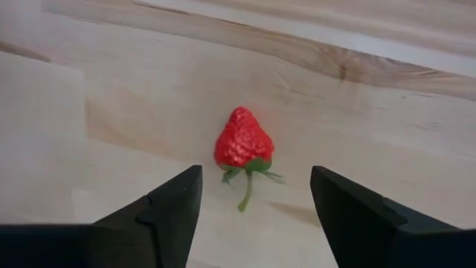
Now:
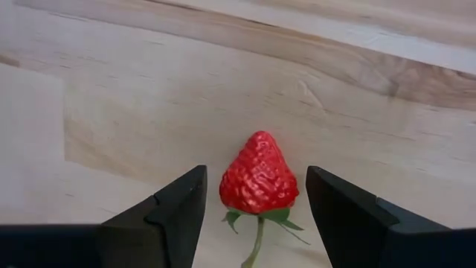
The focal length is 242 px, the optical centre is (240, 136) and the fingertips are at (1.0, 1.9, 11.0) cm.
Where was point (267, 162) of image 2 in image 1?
[246, 128]
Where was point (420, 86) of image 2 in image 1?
[362, 71]
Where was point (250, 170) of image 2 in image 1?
[233, 136]
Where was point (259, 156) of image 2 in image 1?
[239, 125]
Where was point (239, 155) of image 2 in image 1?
[225, 127]
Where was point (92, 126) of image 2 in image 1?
[108, 109]
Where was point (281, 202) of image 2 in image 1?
[258, 155]
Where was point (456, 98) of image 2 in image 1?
[389, 79]
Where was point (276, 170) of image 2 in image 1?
[253, 133]
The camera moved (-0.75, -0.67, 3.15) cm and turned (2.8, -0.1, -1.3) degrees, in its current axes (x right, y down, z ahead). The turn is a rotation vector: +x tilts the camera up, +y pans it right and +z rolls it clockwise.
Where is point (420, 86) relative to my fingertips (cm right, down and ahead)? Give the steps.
In image 1: (362, 71)
Lens distortion: small
Corrected for the turn = (362, 71) rotated by (-2.8, 0.1, 1.3) degrees = (362, 86)
Shift in x = 362 - 420 = -58 px
Pixels from centre = 362 - 240 = 122 px
Depth = (focal length · move right - pixels from centre · move ahead) / shift = (242 · (-0.75) - 122 · 3.15) / (-58) = (-181.5 - 384.3) / (-58) = -565.8 / (-58) = 9.8 cm
Right of the camera = (x - centre x) · depth / focal length = (420 - 240) · 9.8 / 242 = 7.3 cm
Down from the camera = (y - centre y) · depth / focal length = (86 - 136) · 9.8 / 242 = -2.0 cm
From the fingertips = (right, down, depth) - fingertips = (7.3, -2.0, 9.8) - (1.0, 1.9, 11.0) = (6.3, -3.9, -1.2) cm
Is that point where the fingertips would close? no
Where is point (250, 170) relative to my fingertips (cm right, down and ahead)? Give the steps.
In image 1: (233, 136)
Lens distortion: small
Corrected for the turn = (233, 136) rotated by (-2.8, 0.1, 1.3) degrees = (233, 148)
Shift in y = 148 - 170 = -22 px
Pixels from centre = 148 - 136 = 12 px
Depth = (focal length · move down - pixels from centre · move ahead) / shift = (242 · (-0.67) - 12 · 3.15) / (-22) = (-162.14 - 37.8) / (-22) = -199.94 / (-22) = 9.1 cm
Right of the camera = (x - centre x) · depth / focal length = (250 - 240) · 9.1 / 242 = 0.4 cm
Down from the camera = (y - centre y) · depth / focal length = (170 - 136) · 9.1 / 242 = 1.3 cm
From the fingertips = (right, down, depth) - fingertips = (0.4, 1.3, 9.1) - (1.0, 1.9, 11.0) = (-0.6, -0.6, -1.9) cm
Is that point where the fingertips would close? maybe
